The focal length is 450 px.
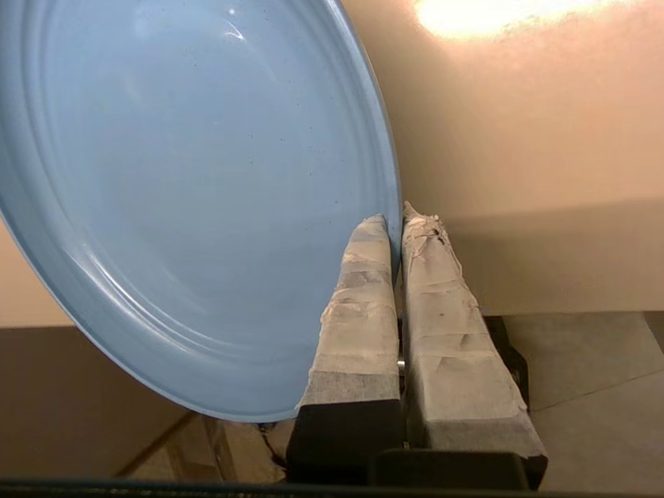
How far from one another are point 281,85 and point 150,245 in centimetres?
10.3

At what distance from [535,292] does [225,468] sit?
1.792 metres

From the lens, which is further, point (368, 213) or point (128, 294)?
point (128, 294)

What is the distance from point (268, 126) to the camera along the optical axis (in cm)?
16.1

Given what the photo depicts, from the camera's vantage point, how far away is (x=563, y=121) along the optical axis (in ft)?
0.540

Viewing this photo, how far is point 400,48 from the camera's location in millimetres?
181

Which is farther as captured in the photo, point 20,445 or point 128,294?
point 20,445

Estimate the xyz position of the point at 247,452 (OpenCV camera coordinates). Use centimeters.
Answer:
(-30.4, 73.1, 162.4)

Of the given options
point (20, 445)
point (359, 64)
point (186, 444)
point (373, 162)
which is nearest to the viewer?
point (359, 64)

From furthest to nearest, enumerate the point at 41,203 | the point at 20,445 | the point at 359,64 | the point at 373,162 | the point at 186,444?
the point at 186,444
the point at 20,445
the point at 41,203
the point at 373,162
the point at 359,64

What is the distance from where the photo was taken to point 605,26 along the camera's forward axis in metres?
0.151

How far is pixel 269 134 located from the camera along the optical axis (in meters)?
0.162

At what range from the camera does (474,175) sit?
183 mm

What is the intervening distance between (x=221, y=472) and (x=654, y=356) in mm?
1491

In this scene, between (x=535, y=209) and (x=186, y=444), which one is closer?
(x=535, y=209)

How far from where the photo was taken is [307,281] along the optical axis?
0.178m

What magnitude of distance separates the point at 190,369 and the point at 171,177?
87mm

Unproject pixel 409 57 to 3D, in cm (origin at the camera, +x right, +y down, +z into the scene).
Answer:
(3.2, -7.8, 18.1)

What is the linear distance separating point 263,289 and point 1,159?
129mm

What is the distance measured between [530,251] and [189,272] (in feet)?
0.491

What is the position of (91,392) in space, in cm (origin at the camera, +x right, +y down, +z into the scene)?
(-60.8, 36.4, 116.5)

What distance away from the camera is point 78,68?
18.4 centimetres

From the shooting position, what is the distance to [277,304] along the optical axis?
19.1cm
